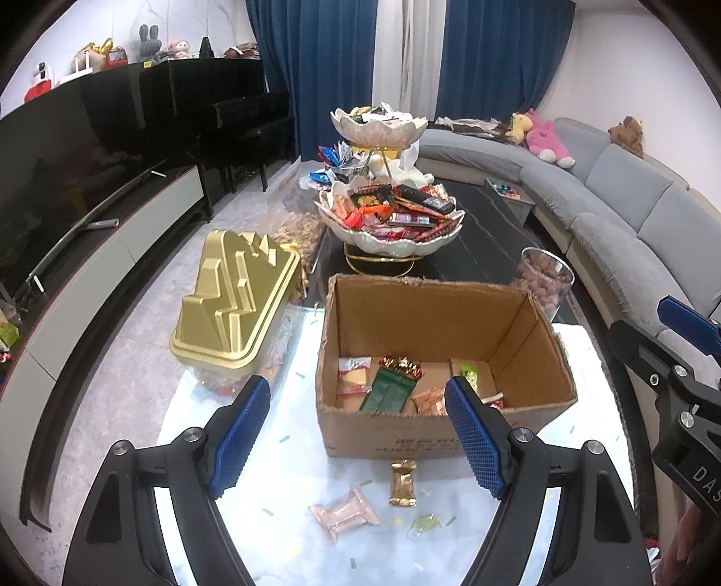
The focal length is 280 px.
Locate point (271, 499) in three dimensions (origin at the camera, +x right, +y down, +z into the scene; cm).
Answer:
(-9.9, 22.1, 25.0)

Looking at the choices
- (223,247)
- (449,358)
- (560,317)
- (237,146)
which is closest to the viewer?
(223,247)

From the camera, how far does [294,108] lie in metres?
2.01

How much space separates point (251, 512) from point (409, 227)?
0.49 m

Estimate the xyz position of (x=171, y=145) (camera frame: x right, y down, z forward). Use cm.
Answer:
(-113.4, -97.8, 119.3)

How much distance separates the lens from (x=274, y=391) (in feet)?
1.15

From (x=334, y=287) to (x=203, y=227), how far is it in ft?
5.23

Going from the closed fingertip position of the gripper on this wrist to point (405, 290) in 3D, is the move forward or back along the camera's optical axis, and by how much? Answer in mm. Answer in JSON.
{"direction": "forward", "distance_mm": 161}

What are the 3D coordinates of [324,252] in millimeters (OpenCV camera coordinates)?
(-70, -115, 583)

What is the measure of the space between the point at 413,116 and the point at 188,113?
187.1 centimetres

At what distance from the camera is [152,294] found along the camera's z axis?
1078 millimetres

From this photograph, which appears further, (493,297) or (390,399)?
(390,399)

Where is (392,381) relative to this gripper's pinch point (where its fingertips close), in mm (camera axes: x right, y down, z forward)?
(45, 61, 212)

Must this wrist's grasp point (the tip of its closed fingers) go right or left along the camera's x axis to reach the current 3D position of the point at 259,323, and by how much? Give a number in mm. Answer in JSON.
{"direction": "left", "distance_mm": 110}

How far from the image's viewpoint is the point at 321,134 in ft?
7.09

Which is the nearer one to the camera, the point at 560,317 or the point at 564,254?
the point at 560,317

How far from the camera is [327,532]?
21.5 centimetres

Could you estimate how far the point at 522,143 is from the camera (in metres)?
1.78

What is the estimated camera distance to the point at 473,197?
850 mm

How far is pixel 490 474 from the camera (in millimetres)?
65

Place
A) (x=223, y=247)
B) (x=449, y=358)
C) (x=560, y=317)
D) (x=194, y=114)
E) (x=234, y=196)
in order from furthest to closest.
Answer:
(x=234, y=196), (x=194, y=114), (x=560, y=317), (x=449, y=358), (x=223, y=247)

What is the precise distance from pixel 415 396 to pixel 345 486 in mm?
144

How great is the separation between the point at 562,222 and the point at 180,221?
2027 millimetres

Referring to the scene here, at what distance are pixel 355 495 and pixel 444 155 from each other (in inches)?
72.96

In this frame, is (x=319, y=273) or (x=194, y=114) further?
(x=194, y=114)

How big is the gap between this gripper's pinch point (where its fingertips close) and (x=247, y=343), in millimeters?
189

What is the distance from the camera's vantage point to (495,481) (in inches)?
2.38
